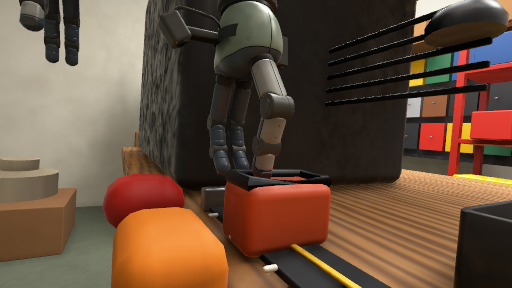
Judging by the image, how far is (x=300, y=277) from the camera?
0.161 metres

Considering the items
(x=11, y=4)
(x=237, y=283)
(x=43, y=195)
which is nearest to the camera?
(x=237, y=283)

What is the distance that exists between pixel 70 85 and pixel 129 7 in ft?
3.718

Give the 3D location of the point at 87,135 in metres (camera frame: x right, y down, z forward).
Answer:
(-1.912, -0.096, 2.867)

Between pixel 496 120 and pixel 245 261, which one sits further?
pixel 496 120

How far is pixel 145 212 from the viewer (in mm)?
149

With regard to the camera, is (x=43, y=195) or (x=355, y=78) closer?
(x=43, y=195)

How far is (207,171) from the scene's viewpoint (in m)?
0.377

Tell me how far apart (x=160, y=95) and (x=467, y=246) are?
0.539m

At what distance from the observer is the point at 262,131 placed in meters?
0.203

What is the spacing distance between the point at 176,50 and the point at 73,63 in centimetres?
14.9

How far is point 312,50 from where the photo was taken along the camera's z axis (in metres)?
0.458

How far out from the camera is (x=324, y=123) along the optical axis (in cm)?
48.2

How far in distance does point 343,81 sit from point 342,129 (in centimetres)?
9.5

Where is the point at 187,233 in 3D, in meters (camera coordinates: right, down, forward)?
(-0.033, 0.043, 0.123)

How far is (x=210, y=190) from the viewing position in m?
0.297

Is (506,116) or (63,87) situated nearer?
(506,116)

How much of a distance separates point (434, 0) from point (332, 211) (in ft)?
11.155

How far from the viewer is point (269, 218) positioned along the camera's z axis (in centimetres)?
18.8

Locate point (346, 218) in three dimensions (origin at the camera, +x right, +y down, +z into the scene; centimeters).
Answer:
(11.2, 9.3, 31.4)

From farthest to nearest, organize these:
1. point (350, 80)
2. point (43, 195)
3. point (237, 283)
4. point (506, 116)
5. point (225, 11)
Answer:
point (506, 116) > point (350, 80) > point (43, 195) > point (225, 11) > point (237, 283)

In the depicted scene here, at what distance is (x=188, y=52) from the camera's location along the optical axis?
36.4 cm

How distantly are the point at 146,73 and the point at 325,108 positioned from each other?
25.80 inches
